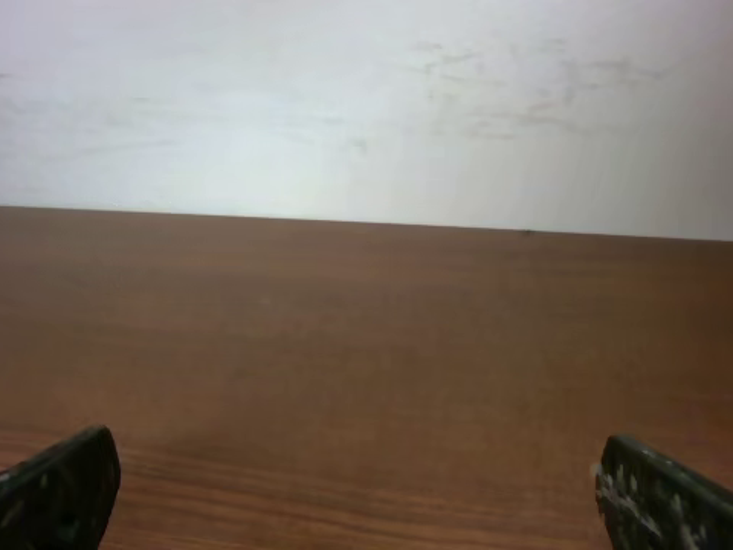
Check which of the surface at (x=274, y=266) and the surface at (x=597, y=375) is farther from the camera.
Answer: The surface at (x=274, y=266).
Check which of the surface at (x=284, y=196) and the surface at (x=151, y=471) is farther from the camera.
Answer: The surface at (x=284, y=196).
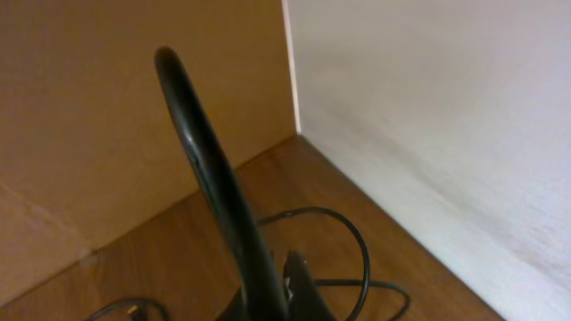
Check which of the white wall at (x=429, y=134) and the brown board at (x=105, y=117) is farther from the camera.
Answer: The brown board.
Check which of the surface at (x=135, y=202) and the surface at (x=445, y=109) is farther from the camera.
Answer: The surface at (x=135, y=202).
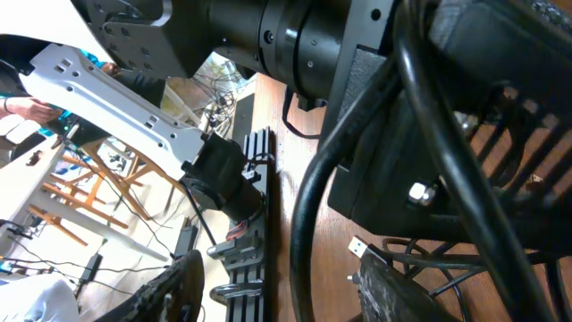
Check which of the surface at (x=109, y=49) and the silver-tipped plug at (x=355, y=243) is farther from the camera.
Answer: The silver-tipped plug at (x=355, y=243).
Check which of the surface at (x=276, y=258) and the surface at (x=121, y=29) is farther from the camera.
Answer: The surface at (x=276, y=258).
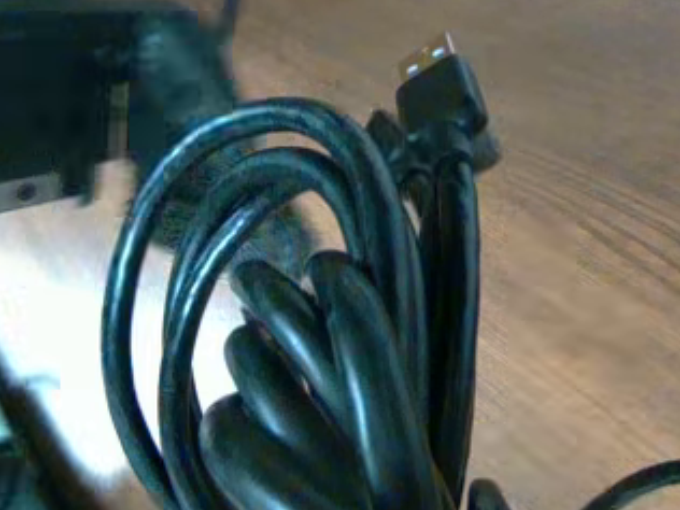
Check which of the surface at (x=39, y=407) and the surface at (x=1, y=91) is farther from the camera.
Answer: The surface at (x=39, y=407).
Check which of the coils at (x=315, y=358) and the surface at (x=666, y=433) is farther from the camera.
Answer: The surface at (x=666, y=433).
